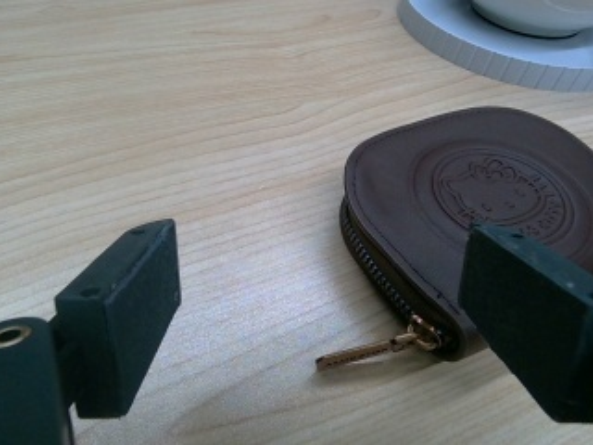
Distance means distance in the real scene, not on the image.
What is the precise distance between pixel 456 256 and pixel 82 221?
5.47 inches

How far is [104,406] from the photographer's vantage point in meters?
0.069

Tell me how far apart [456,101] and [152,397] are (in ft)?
0.709

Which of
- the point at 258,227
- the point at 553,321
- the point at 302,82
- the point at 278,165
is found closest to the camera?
the point at 553,321

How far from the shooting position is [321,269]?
152mm

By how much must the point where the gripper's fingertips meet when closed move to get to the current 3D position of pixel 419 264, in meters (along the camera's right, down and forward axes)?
(0.034, 0.006, 0.015)

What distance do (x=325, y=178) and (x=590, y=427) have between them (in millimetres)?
124

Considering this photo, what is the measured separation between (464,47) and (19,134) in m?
0.254

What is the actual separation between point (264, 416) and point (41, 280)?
0.296ft

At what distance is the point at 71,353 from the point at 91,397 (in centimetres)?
1.0

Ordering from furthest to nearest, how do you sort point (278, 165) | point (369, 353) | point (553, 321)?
1. point (278, 165)
2. point (369, 353)
3. point (553, 321)

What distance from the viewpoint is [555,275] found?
0.072 m

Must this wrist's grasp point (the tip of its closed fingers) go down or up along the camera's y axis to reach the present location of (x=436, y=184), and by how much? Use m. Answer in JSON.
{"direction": "up", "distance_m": 0.022}

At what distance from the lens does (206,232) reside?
0.158 metres

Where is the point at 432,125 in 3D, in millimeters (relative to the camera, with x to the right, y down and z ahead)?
(58, -42, 174)

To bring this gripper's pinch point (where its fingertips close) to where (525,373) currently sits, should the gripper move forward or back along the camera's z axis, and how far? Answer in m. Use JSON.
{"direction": "back", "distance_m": 0.035}

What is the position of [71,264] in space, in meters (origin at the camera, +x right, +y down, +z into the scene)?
(-0.082, 0.015, 0.143)

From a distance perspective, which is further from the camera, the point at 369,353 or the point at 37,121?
the point at 37,121

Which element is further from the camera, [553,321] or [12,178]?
[12,178]

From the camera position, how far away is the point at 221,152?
0.616 feet

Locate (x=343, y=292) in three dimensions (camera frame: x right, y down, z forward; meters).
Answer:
(0.017, 0.025, 0.148)

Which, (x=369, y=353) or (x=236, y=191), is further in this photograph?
(x=236, y=191)

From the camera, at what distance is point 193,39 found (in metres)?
0.251

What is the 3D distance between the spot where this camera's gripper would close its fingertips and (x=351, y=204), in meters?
0.035

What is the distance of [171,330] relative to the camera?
132mm

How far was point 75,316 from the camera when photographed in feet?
0.212

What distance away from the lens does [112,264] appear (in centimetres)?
7.5
